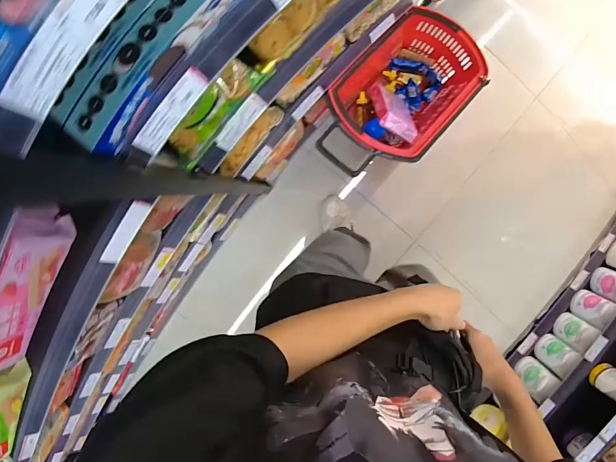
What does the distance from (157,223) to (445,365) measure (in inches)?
20.08

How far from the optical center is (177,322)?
1465 millimetres

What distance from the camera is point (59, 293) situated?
0.487 m

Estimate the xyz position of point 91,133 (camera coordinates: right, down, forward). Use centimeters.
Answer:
(-20.0, -9.6, 31.8)

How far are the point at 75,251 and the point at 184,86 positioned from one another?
0.937 feet

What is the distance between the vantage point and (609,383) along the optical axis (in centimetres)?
84.8

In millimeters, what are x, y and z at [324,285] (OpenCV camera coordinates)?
(24, 80, 583)

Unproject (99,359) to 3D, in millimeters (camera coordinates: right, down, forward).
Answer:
(-485, 272, 773)

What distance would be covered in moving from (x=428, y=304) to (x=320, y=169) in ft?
3.696

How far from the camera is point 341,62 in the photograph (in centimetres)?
89.2

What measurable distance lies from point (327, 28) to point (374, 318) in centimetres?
46.9

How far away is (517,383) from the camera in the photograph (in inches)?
18.41

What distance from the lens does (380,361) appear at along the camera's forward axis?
1.449 feet

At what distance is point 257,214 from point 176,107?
112.0cm

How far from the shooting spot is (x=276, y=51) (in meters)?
0.565

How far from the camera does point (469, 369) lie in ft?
1.540

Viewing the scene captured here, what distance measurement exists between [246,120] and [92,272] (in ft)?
1.088

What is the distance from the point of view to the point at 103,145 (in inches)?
12.95
